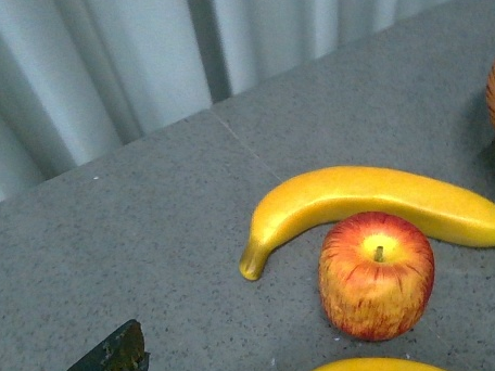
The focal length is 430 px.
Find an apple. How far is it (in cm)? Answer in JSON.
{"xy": [377, 276], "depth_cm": 22.9}
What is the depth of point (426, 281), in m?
0.235
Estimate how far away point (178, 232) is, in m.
0.351
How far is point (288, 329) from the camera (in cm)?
28.6
